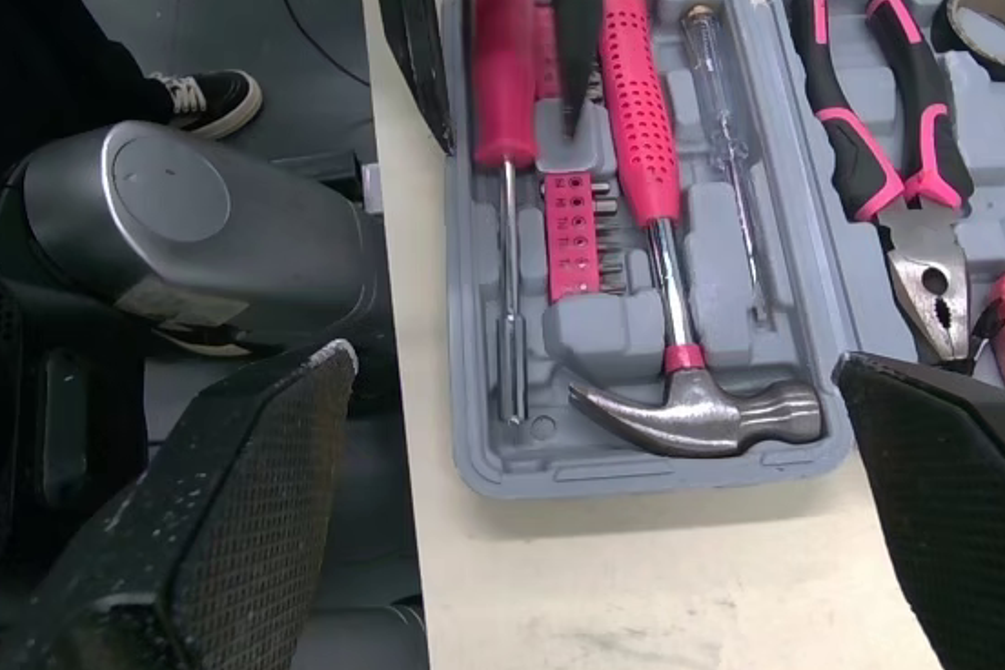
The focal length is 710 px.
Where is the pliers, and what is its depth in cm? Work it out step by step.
Position in the image: (914, 203)
Edges: (838, 192), (960, 155)
Apparent size = √((960 − 838)² + (192 − 155)²) = 127 px
True size ≈ 4.7 cm
Distance from the camera = focal length × true size / apparent size = 710 × 4.7 / 127 = 26.3 cm
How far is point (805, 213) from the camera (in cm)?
24.0
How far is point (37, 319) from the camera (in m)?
0.255
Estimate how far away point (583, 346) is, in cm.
22.4
